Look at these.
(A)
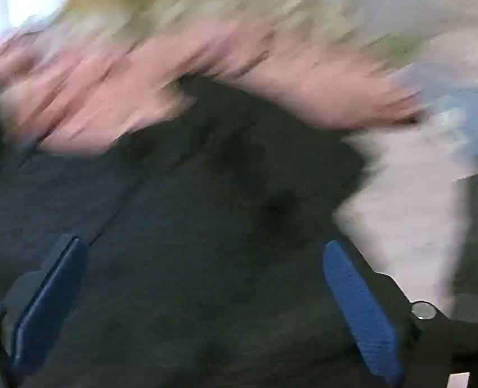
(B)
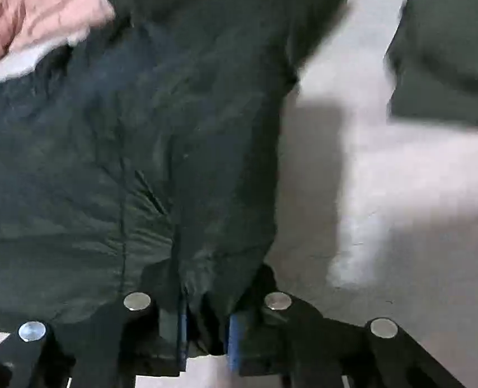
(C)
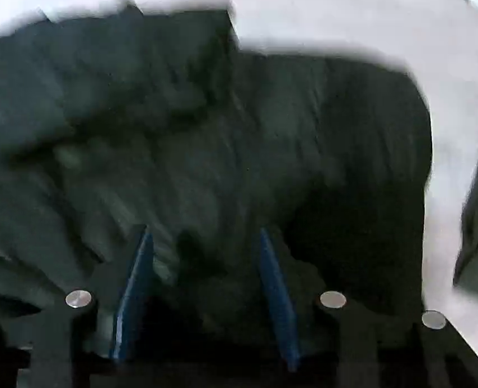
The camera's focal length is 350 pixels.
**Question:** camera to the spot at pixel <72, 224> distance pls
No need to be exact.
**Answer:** The depth is 16 cm.

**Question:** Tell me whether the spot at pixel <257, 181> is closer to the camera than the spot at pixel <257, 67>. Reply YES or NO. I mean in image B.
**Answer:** YES

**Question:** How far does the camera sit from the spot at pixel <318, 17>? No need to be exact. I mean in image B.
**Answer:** About 27 cm.

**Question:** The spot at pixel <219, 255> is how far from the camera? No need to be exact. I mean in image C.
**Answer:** Maybe 15 cm.

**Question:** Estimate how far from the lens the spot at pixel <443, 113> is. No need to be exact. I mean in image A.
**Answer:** About 56 cm.

